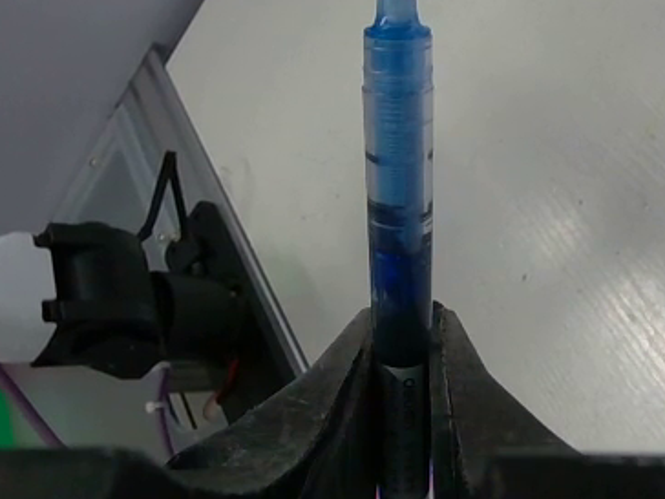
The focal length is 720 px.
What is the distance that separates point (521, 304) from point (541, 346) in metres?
0.026

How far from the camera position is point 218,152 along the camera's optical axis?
609mm

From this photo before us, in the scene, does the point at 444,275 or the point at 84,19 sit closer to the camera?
the point at 444,275

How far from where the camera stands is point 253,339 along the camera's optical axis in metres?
0.528

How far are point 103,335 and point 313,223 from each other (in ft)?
0.503

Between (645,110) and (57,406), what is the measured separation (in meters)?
0.639

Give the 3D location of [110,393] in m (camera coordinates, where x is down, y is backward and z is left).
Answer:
(0.131, -0.684, 0.198)

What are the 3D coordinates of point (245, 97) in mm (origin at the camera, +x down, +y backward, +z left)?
(-122, -591, 68)

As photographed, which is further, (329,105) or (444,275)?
(329,105)

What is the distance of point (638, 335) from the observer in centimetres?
32.8

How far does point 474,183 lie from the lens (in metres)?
0.412

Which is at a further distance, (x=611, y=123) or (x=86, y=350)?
(x=86, y=350)

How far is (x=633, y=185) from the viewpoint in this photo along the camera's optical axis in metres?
0.339

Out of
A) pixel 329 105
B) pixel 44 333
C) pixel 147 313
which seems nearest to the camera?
pixel 44 333

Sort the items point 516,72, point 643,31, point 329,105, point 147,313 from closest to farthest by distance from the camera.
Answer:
point 643,31 → point 516,72 → point 147,313 → point 329,105

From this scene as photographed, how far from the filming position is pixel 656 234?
327mm

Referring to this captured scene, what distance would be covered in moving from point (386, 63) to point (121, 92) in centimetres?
69.0

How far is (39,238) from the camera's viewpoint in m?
0.445

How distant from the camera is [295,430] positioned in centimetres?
8.8

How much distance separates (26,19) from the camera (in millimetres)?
644

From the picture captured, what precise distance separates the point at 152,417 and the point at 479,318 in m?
0.337

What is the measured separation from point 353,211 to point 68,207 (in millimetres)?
427

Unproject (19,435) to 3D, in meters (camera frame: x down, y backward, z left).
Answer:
(0.196, -0.806, 0.326)
